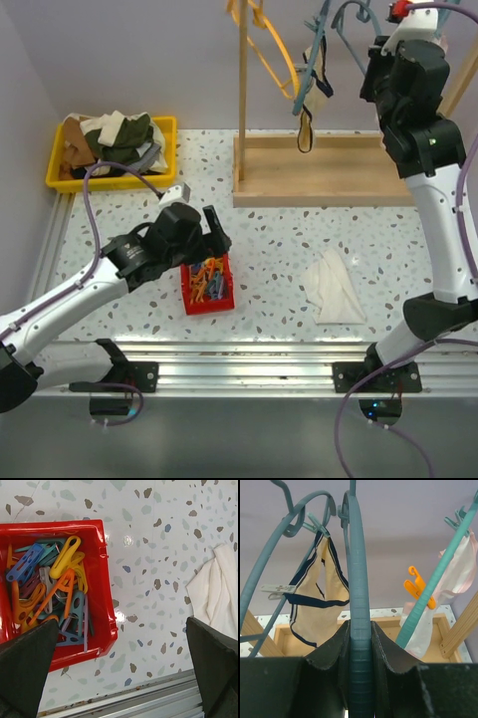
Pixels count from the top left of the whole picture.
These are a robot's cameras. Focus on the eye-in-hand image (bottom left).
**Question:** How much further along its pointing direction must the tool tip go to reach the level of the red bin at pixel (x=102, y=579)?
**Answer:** 3.6 inches

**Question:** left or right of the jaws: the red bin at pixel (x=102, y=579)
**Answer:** left

